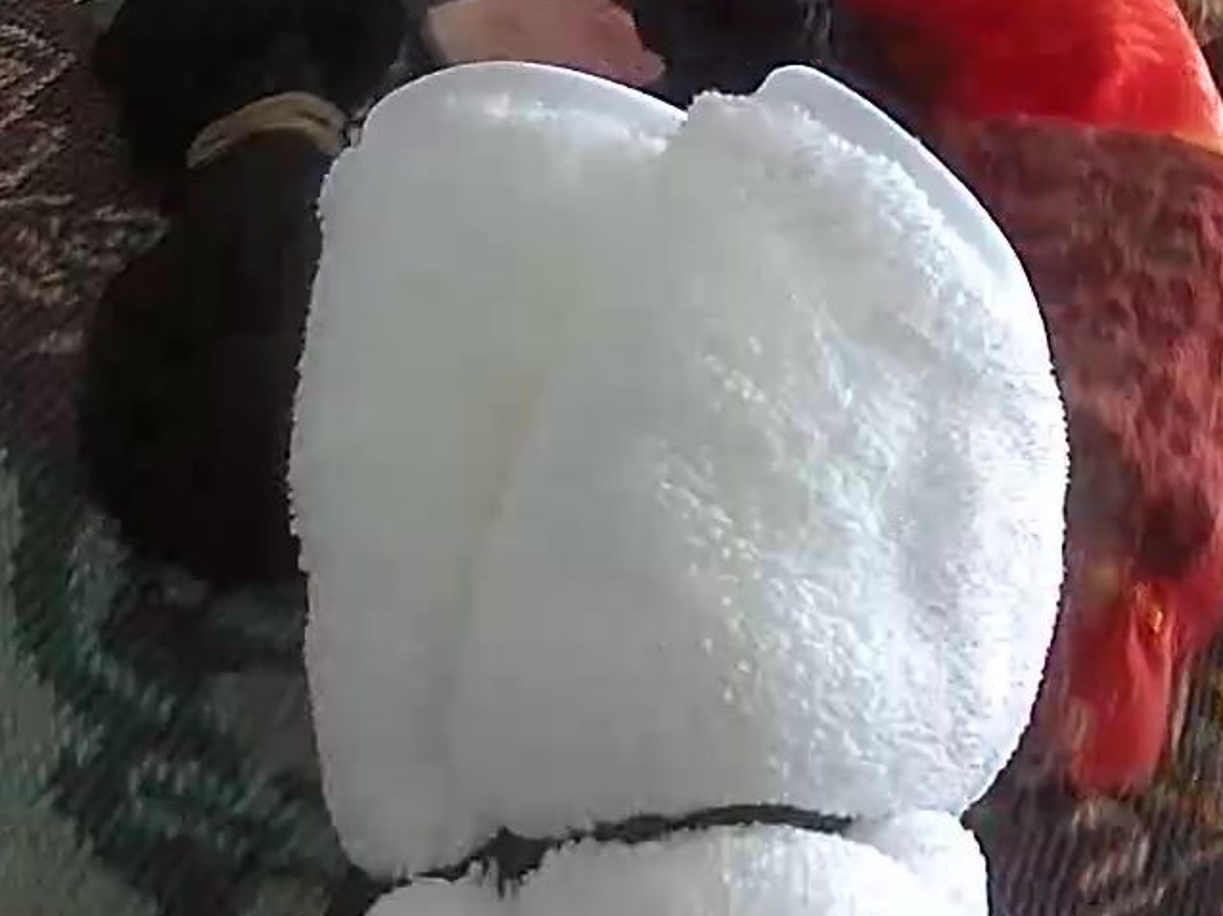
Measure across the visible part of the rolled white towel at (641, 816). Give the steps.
Physical span ≈ 5.6 cm
Edge pixels: (329, 815), (965, 819)
Span in the image = √((965 - 329)² + (819 - 815)²) = 636 px
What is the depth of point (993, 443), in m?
0.101
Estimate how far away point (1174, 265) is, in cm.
17.5
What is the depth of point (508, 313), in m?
0.097
